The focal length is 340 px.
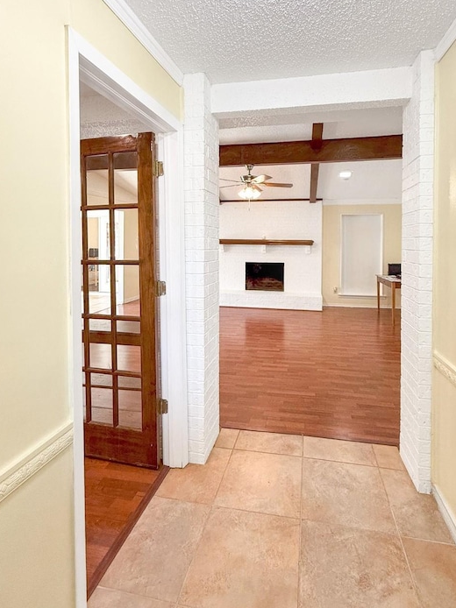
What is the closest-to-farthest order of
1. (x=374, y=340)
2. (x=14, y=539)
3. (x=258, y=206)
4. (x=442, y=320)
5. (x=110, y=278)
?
(x=14, y=539) < (x=442, y=320) < (x=110, y=278) < (x=374, y=340) < (x=258, y=206)

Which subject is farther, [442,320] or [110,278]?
[110,278]

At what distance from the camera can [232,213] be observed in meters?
7.60

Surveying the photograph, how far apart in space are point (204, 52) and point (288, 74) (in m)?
0.51

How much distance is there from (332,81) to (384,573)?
2.45 meters

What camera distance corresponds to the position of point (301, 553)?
1554 mm

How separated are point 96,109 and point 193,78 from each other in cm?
68

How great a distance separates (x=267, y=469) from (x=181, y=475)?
1.69 feet

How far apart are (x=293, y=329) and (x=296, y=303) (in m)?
1.72

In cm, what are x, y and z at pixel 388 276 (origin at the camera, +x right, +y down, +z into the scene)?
(315, -55, 653)

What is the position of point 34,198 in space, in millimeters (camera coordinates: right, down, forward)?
(-550, -305, 1001)

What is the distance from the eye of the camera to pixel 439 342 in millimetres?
1733

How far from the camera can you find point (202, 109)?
6.45ft

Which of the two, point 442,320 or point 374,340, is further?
point 374,340

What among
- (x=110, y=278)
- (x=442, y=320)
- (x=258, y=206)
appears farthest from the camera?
(x=258, y=206)

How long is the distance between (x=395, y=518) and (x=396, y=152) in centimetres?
352

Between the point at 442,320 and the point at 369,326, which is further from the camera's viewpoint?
the point at 369,326

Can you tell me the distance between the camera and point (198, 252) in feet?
6.77

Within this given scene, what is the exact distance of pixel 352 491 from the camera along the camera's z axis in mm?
1912

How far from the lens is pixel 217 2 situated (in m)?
1.37

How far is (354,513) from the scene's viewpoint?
176cm

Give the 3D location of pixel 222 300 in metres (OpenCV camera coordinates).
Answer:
(-0.11, -0.11, 7.71)

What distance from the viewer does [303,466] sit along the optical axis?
2.15m
